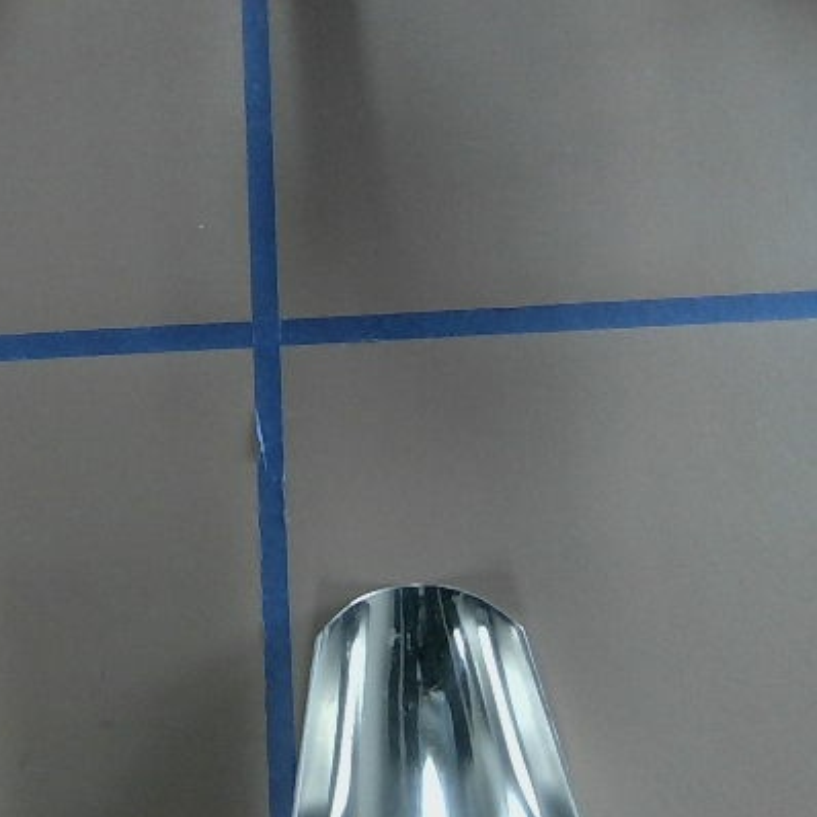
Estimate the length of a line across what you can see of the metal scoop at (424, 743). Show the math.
True span ≈ 8.6 cm
Opposite edges: (300, 743), (559, 743)
Span in pixels = 559 − 300 = 259 px
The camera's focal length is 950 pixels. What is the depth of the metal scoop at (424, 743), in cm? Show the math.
Depth = focal length × true span / span in pixels = 950 × 8.6 / 259 = 31.5 cm
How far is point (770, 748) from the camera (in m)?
0.331
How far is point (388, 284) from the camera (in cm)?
35.0
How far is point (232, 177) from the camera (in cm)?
35.6
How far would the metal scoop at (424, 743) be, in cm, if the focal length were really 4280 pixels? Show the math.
Depth = focal length × true span / span in pixels = 4280 × 8.6 / 259 = 142.1 cm
